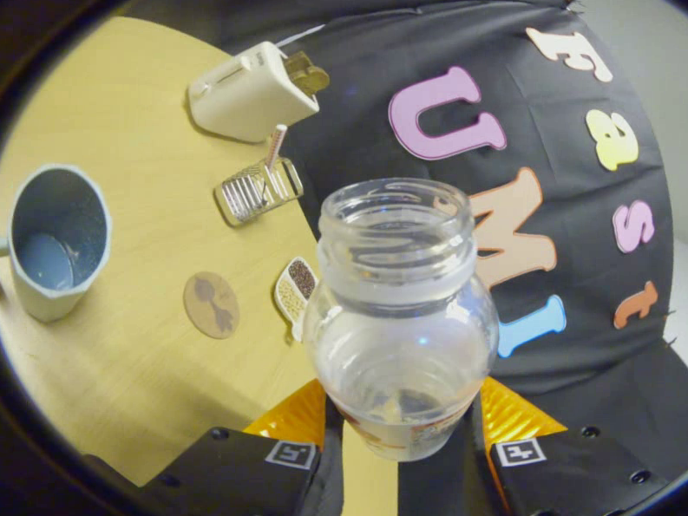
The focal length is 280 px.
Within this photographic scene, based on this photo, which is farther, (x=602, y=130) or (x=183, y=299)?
(x=602, y=130)

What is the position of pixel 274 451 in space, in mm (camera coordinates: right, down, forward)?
(-26, 66, 66)

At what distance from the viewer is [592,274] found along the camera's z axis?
65.7 cm

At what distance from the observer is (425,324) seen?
0.07m

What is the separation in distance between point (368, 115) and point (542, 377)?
1.16 m

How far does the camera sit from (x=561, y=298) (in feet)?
2.28

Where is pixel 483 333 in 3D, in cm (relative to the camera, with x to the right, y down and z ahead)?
(4.1, 2.7, 7.5)

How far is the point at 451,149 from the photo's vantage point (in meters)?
0.68

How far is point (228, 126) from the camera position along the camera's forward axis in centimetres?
39.1

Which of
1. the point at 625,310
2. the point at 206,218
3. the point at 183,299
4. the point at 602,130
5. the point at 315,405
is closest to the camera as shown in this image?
the point at 315,405

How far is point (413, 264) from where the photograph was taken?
0.06 meters

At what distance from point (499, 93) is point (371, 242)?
880mm

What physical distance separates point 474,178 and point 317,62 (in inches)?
25.46

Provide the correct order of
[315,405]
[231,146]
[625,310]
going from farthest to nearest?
[625,310], [231,146], [315,405]

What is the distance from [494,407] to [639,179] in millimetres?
1121

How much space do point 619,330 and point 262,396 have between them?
3.946ft

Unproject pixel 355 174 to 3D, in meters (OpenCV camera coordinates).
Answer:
(0.023, -0.261, 0.752)

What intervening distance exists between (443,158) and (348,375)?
74.9 cm

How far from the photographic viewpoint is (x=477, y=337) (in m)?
0.07

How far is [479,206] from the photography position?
692 mm

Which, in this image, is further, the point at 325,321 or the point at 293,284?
the point at 293,284

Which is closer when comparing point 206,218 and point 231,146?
point 206,218

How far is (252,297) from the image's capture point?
1.233 ft
